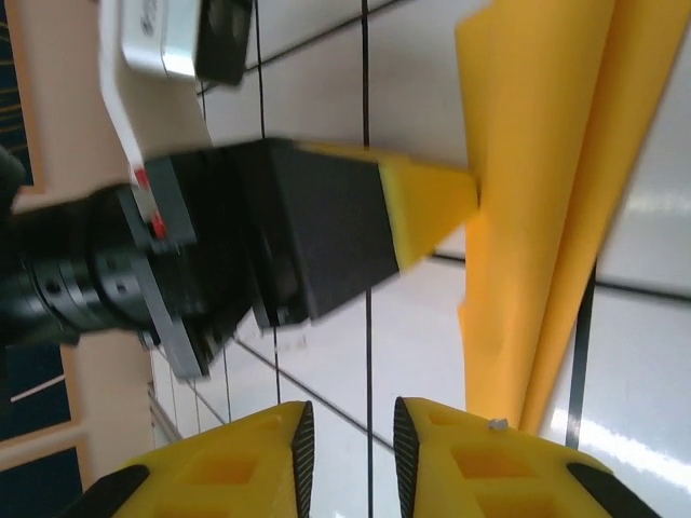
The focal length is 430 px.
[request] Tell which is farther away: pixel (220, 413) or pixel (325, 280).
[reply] pixel (220, 413)
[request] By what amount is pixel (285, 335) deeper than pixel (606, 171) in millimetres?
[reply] 166
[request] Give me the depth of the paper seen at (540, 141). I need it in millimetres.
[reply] 123
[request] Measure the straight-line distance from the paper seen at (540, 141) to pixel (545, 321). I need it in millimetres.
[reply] 55
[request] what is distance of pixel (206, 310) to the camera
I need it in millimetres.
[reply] 120
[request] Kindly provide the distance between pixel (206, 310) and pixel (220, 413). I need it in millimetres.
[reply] 336
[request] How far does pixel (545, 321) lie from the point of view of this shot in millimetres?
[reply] 134
